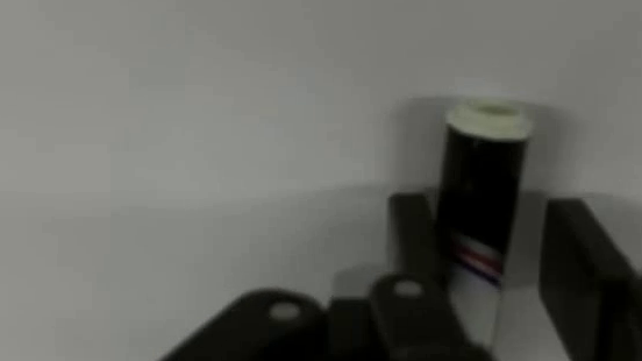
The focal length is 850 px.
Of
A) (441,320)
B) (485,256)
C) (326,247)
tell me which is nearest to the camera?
(441,320)

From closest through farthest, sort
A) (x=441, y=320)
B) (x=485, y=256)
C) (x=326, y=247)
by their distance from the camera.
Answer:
(x=441, y=320) → (x=485, y=256) → (x=326, y=247)

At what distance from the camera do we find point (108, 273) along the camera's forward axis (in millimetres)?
187

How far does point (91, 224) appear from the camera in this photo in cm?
18.3

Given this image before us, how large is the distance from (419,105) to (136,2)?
60mm

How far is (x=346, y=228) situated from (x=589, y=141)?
53 mm

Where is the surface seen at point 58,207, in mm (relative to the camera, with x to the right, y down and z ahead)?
(-56, 6, 182)

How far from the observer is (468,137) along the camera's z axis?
0.16 m

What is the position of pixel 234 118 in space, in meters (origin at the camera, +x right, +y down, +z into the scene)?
(-0.018, -0.013, 0.174)

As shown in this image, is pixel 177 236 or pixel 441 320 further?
pixel 177 236

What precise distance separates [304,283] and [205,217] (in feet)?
0.09

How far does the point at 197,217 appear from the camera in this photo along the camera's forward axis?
18.2cm

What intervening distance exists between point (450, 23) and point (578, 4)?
25 millimetres

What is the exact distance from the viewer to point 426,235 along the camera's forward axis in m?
0.15

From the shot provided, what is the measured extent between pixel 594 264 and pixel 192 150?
8.3 centimetres

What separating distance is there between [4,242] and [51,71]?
40mm

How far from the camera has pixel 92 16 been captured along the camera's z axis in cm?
16.9

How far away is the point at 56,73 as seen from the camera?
0.17 meters

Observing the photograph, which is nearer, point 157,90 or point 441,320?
point 441,320

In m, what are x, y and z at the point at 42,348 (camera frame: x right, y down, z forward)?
(-0.062, 0.038, 0.194)

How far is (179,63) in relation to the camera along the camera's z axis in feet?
0.56

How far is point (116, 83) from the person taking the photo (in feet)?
0.57

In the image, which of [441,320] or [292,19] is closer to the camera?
[441,320]
